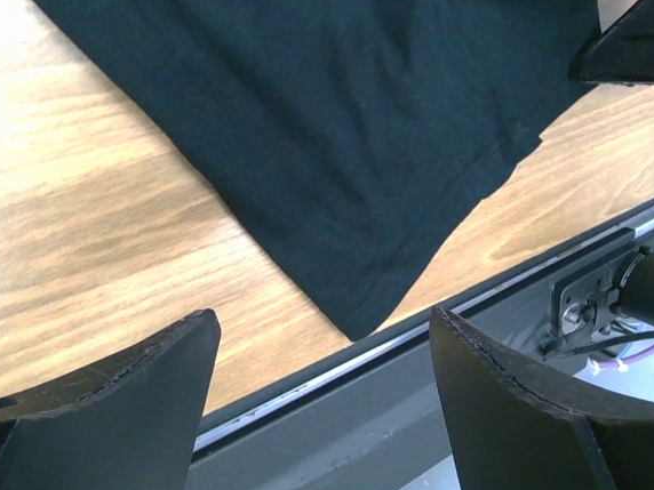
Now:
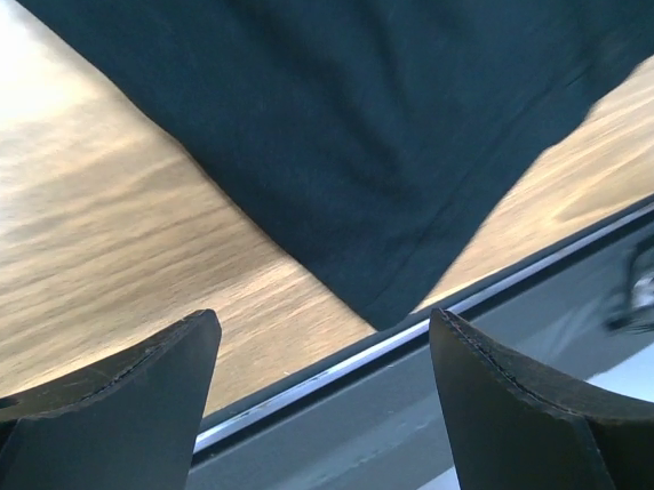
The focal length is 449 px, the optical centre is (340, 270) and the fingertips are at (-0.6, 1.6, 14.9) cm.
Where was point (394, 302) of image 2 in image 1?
[366, 317]
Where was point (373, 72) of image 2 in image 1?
[351, 141]
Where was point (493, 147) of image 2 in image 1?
[439, 198]
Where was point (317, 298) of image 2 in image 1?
[304, 313]
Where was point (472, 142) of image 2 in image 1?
[423, 193]
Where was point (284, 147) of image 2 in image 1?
[286, 192]
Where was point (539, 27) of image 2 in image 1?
[467, 114]
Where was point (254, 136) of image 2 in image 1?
[266, 183]
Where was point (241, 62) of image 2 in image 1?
[260, 131]
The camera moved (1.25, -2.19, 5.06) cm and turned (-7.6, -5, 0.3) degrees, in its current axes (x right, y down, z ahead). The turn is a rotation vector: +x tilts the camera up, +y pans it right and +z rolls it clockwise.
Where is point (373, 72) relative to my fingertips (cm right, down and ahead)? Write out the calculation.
In image 1: (351, 141)
Lens distortion: small
Corrected for the turn = (351, 141) rotated by (7.6, 5, -0.3) degrees = (391, 72)
Disparity in x = 391 − 373 = 18 px
Pixels from centre = 391 − 340 = 51 px
Depth = (focal length × move right − pixels from centre × move ahead) / disparity = (449 × 1.25 − 51 × 5.06) / 18 = (561.25 − 258.06) / 18 = 303.19 / 18 = 16.8 cm
Right of the camera = (x − centre x) × depth / focal length = (373 − 340) × 16.8 / 449 = 1.2 cm
Down from the camera = (y − centre y) × depth / focal length = (72 − 270) × 16.8 / 449 = -7.4 cm
From the fingertips = (right, down, depth) − fingertips = (1.2, -7.4, 16.8) − (-0.6, 1.6, 14.9) = (1.8, -9.0, 1.9) cm
Between the fingers? no
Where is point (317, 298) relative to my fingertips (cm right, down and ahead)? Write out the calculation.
In image 1: (304, 313)
Lens distortion: small
Corrected for the turn = (304, 313) rotated by (7.6, 5, -0.3) degrees = (343, 253)
Disparity in y = 253 − 298 = -45 px
Pixels from centre = 253 − 270 = -17 px
Depth = (focal length × move down − pixels from centre × move ahead) / disparity = (449 × (-2.19) − (-17) × 5.06) / (-45) = (-983.31 − (-86.02)) / (-45) = -897.29 / (-45) = 19.9 cm
Right of the camera = (x − centre x) × depth / focal length = (317 − 340) × 19.9 / 449 = -1.0 cm
Down from the camera = (y − centre y) × depth / focal length = (298 − 270) × 19.9 / 449 = 1.2 cm
From the fingertips = (right, down, depth) − fingertips = (-1.0, 1.2, 19.9) − (-0.6, 1.6, 14.9) = (-0.4, -0.4, 5.0) cm
Between the fingers? no
